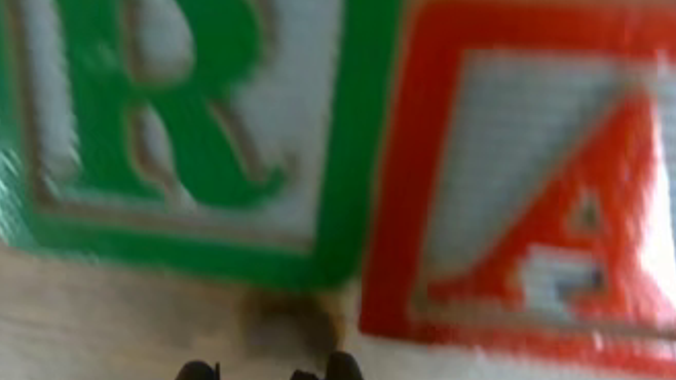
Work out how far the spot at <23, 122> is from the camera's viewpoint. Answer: 5.0 centimetres
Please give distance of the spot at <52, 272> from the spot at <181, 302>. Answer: 2.1 centimetres
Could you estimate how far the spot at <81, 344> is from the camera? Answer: 10.7 centimetres
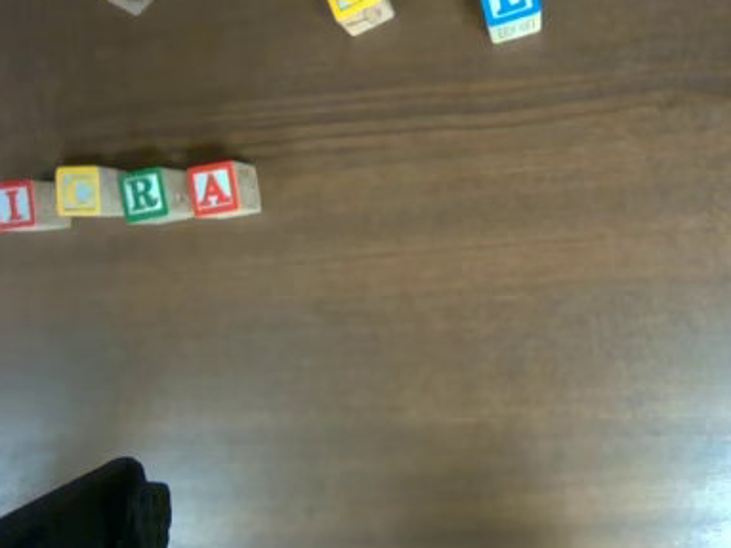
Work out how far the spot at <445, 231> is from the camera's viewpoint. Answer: 38.2 centimetres
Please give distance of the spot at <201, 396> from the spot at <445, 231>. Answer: 19.9 centimetres
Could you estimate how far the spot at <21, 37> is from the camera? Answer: 45.6 centimetres
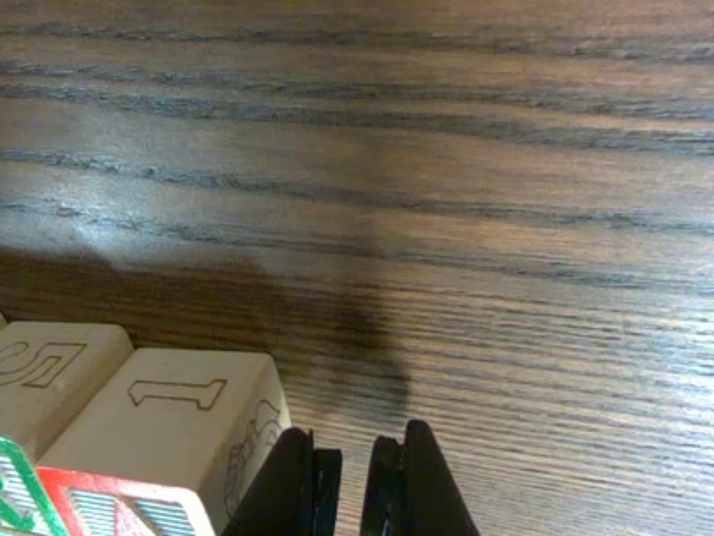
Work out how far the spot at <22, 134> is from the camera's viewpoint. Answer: 9.3 centimetres
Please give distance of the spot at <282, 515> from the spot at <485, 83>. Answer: 5.7 centimetres
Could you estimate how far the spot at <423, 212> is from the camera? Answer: 8.4 centimetres
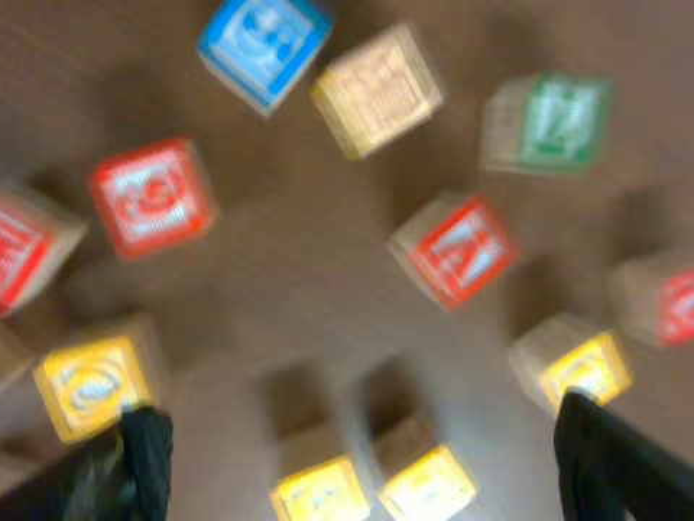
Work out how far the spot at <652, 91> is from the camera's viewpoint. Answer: 20.9 centimetres
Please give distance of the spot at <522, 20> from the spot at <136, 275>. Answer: 18.9 centimetres
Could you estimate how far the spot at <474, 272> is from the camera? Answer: 17.9 centimetres
